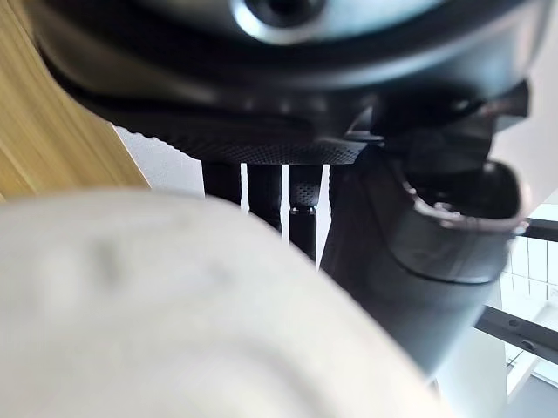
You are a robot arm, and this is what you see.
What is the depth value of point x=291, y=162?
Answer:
8 centimetres
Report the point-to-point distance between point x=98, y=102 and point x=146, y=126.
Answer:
1 centimetre
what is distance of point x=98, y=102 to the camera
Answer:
6 centimetres
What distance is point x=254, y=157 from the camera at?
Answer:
8 centimetres
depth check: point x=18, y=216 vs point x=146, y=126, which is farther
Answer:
Point x=18, y=216
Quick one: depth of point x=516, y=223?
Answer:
4 centimetres
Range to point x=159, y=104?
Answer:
5 centimetres
